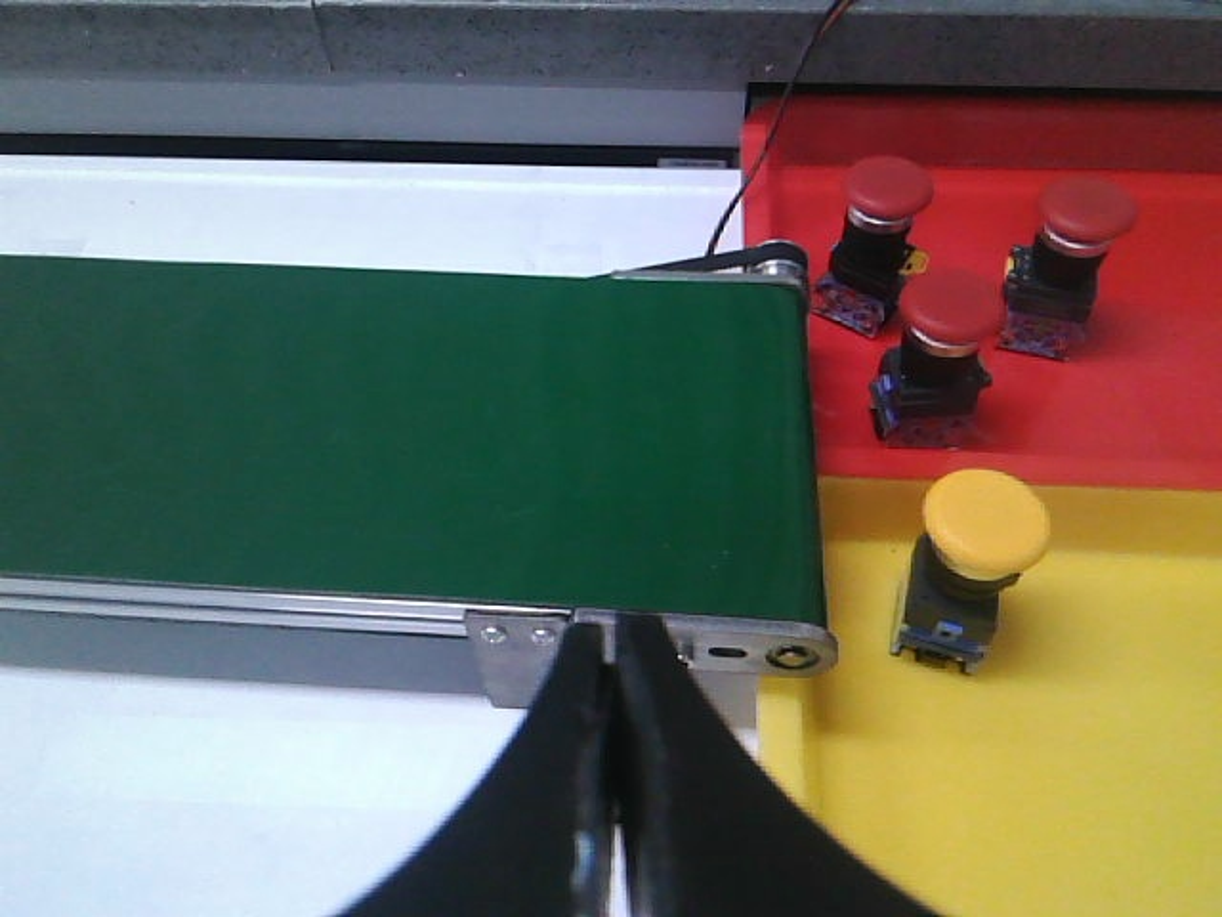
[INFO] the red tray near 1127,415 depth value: 40.9 centimeters
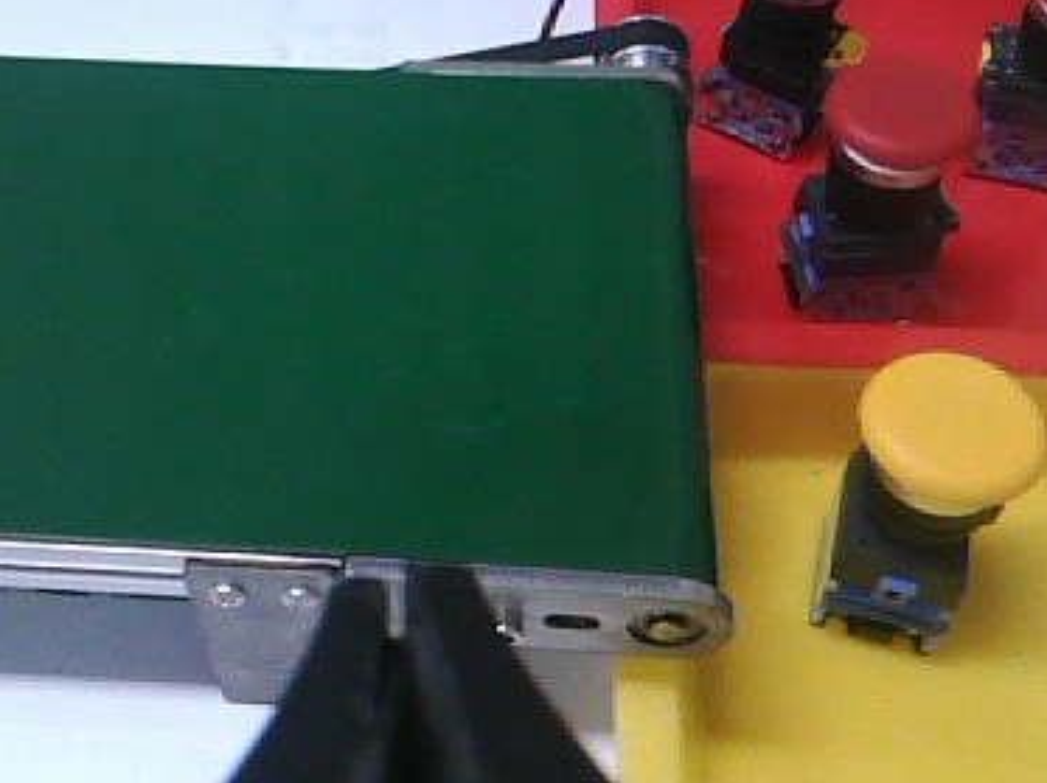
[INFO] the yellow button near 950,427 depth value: 29.2 centimeters
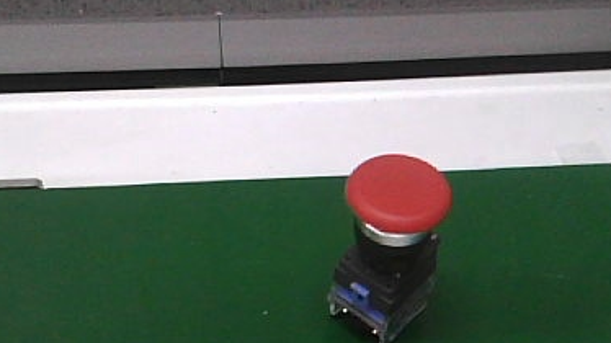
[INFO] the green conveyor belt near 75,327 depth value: 33.3 centimeters
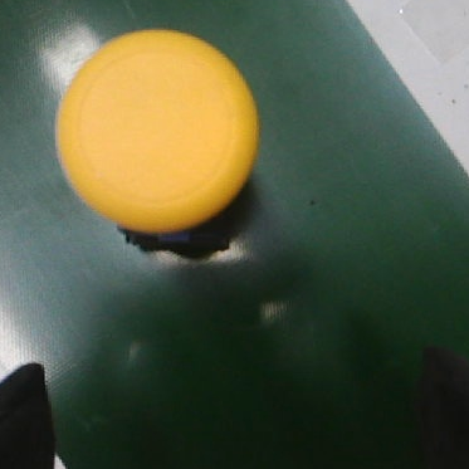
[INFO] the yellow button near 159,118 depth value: 10.8 centimeters
